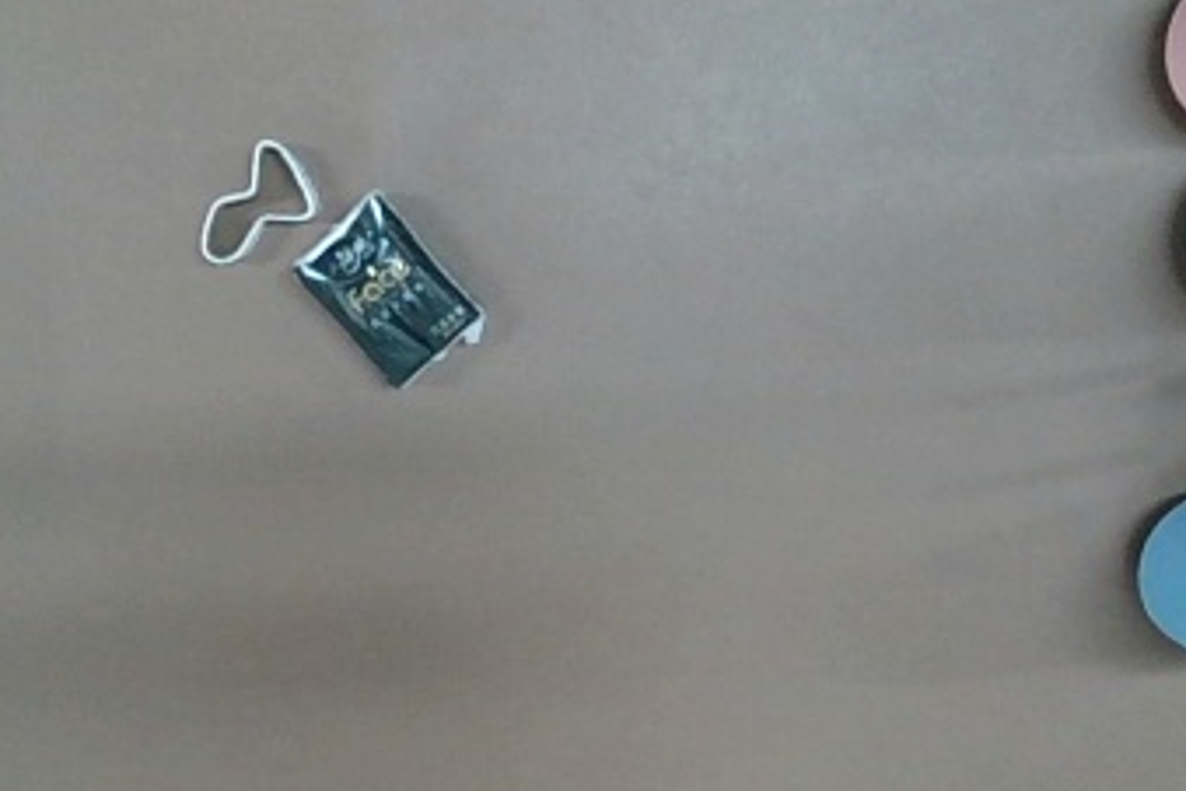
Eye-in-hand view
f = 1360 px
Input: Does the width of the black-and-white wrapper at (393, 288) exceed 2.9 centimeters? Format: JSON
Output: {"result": true}
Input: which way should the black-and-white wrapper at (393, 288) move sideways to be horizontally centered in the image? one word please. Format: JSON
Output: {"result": "right"}
